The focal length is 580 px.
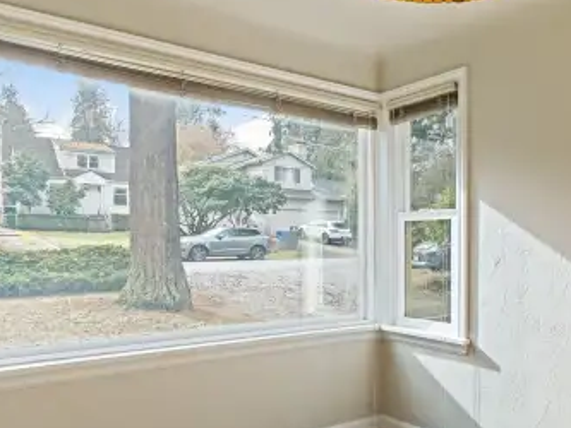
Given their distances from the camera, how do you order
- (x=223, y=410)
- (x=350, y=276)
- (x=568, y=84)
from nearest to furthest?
(x=568, y=84)
(x=223, y=410)
(x=350, y=276)

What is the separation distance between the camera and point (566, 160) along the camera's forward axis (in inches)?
95.3

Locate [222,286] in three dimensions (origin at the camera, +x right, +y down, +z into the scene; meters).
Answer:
(-0.32, 0.38, 3.04)

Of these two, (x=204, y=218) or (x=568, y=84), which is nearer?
(x=568, y=84)

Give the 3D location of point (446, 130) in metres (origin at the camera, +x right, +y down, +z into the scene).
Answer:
(0.89, -0.46, 3.11)

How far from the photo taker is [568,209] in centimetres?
240

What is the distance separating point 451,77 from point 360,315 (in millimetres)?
1495

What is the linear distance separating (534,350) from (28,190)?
91.5 inches

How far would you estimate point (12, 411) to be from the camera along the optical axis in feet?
7.92

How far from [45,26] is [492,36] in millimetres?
1987

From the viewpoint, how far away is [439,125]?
3.15 meters

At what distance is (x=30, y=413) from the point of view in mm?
2442

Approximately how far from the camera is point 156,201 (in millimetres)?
2900

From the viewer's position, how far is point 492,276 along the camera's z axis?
2721 mm

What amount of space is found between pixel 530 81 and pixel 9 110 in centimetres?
226

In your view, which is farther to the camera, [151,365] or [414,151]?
[414,151]

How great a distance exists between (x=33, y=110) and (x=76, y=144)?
21cm

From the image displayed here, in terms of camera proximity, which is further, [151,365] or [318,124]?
[318,124]

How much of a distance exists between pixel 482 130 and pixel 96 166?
184 centimetres

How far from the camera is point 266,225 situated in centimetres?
324

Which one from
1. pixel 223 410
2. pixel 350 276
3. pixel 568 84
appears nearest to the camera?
pixel 568 84

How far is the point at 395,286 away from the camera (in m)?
3.38

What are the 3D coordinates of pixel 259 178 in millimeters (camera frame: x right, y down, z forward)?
(-126, -186, 3224)
